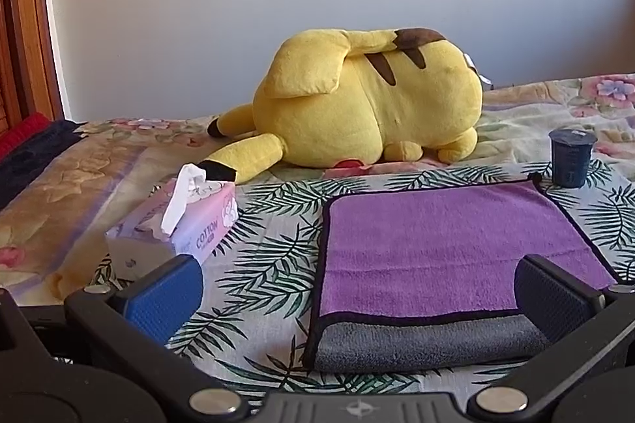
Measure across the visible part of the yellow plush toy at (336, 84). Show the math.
Physical span ≈ 21.2 cm
Edge pixels: (331, 30), (343, 160)
Span in pixels = √((343 - 331)² + (160 - 30)²) = 131 px
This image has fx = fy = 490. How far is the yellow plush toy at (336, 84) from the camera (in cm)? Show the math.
Distance = focal length × physical span / span in pixels = 490 × 21.2 / 131 = 79.3 cm
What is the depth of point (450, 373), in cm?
32.1
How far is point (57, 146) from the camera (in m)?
0.788
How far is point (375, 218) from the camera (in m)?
0.560
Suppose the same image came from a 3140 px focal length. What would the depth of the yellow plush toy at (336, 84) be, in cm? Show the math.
Distance = focal length × physical span / span in pixels = 3140 × 21.2 / 131 = 508.2 cm
